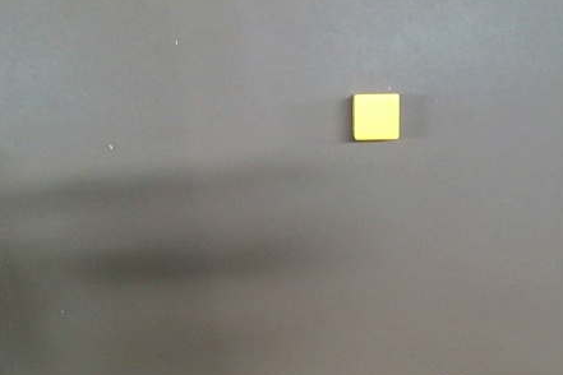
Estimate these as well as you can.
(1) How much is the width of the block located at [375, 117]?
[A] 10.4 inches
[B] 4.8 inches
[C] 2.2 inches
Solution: [C]
